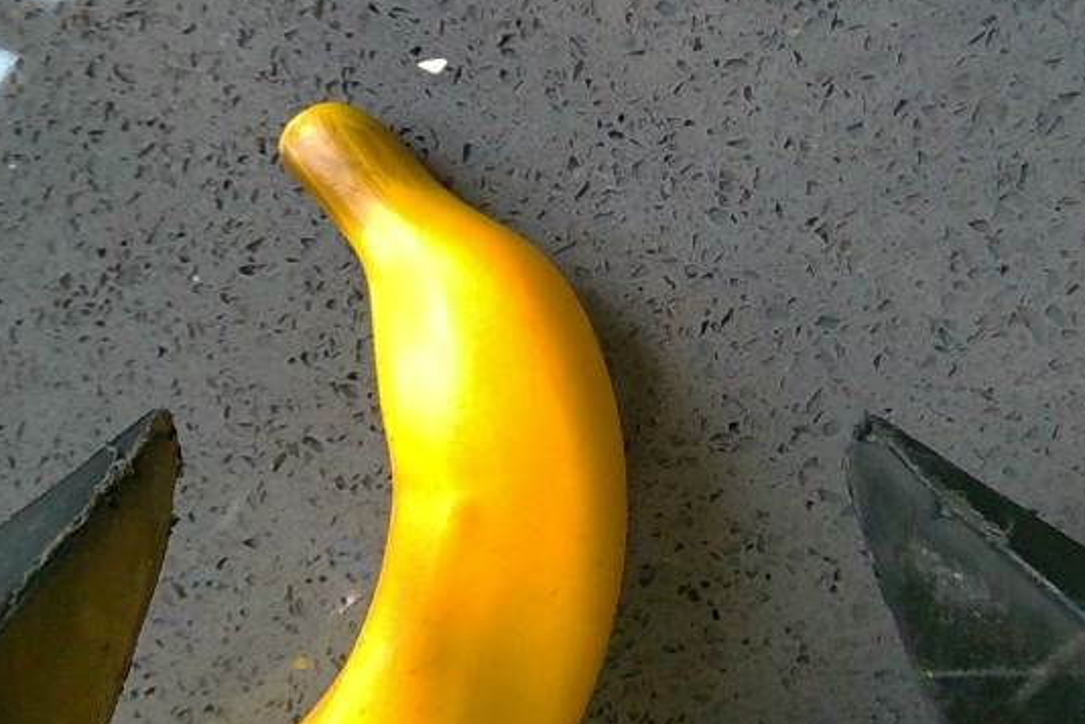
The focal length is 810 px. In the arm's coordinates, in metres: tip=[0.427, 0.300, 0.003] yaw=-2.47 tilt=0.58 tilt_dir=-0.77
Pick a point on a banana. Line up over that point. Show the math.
Banana: pixel (484, 633)
Where the gripper would land: (511, 418)
Offset right in the image ≈ -0.004 m
Offset up in the image ≈ -0.030 m
Image right, in the arm's axes = (cos(yaw), sin(yaw)) = (cos(-2.47), sin(-2.47)) = (-0.783, -0.622)
Image up, in the arm's axes = (-sin(yaw), cos(yaw)) = (0.622, -0.783)
Move = offset right × image right + offset up × image up = -0.004 × (-0.783, -0.622) + (-0.030) × (0.622, -0.783) = (-0.016, 0.026) m
New position = tip + move = (0.427, 0.300) + (-0.016, 0.026) = (0.411, 0.326) m
Distance to move = √((-0.016)² + 0.026²) = 0.031 m
Lined up before the move (within 0.02 m)? 0.031 ≥ 0.02, so no
